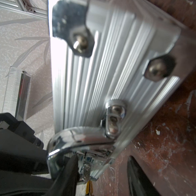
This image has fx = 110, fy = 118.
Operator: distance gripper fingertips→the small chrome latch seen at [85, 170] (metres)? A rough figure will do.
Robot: 0.03
